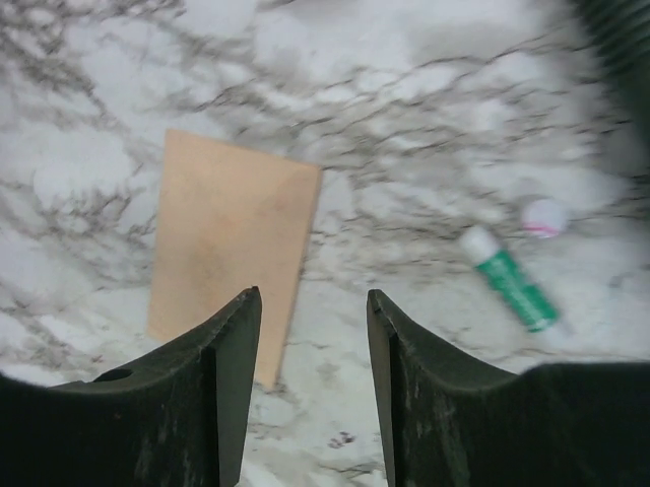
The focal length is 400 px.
Would a 3 centimeters slot accommodate the green-and-white glue stick widthwise?
A) No
B) Yes
B
Where along the depth axis is the green-and-white glue stick, counting from the camera?
A) 21 centimeters
B) 6 centimeters
C) 14 centimeters
D) 9 centimeters
A
What is the true length of the green-and-white glue stick, not its size in pixels?
A) 4 centimeters
B) 7 centimeters
C) 2 centimeters
B
what's the real distance the kraft-brown paper envelope at (236, 213) to the green-and-white glue stick at (493, 261)
A) 16 centimeters
B) 8 centimeters
A
